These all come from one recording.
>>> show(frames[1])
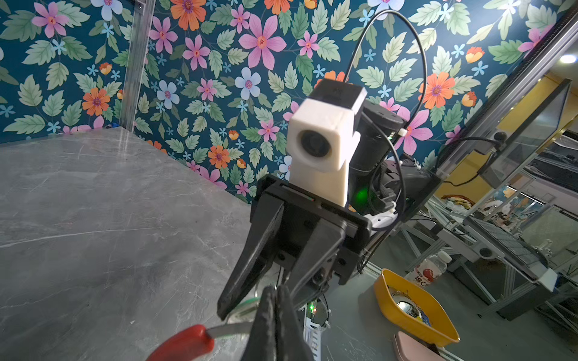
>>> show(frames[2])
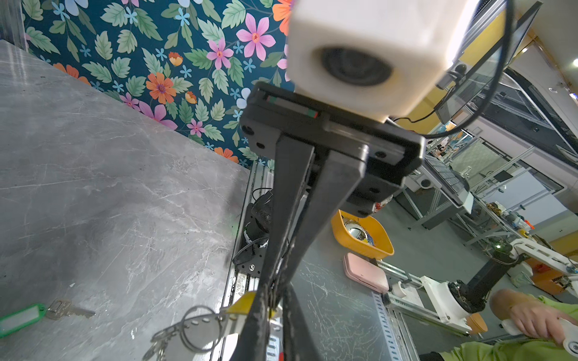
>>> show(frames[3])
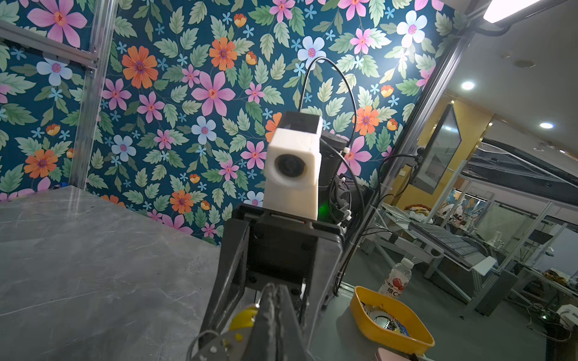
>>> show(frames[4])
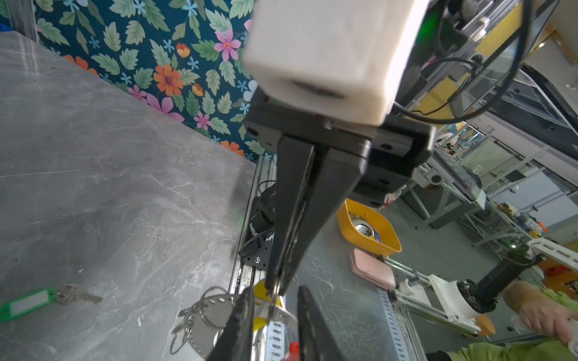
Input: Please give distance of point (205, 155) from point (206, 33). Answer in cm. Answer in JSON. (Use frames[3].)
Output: {"answer_cm": 36}
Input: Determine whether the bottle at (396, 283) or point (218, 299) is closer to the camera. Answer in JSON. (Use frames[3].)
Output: {"answer": "point (218, 299)"}
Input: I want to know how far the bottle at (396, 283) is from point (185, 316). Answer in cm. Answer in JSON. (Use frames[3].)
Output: {"answer_cm": 75}
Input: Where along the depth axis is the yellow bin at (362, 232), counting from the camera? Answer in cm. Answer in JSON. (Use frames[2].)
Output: {"answer_cm": 80}
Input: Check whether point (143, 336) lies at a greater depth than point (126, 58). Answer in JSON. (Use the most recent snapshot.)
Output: {"answer": false}
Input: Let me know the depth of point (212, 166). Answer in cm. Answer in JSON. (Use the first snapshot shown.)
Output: {"answer_cm": 79}
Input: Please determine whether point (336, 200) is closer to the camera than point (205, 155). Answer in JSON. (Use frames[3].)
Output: {"answer": true}
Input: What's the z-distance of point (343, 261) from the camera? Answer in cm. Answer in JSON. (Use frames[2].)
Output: {"answer_cm": 65}
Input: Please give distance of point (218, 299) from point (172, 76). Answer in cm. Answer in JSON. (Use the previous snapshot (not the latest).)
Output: {"answer_cm": 73}
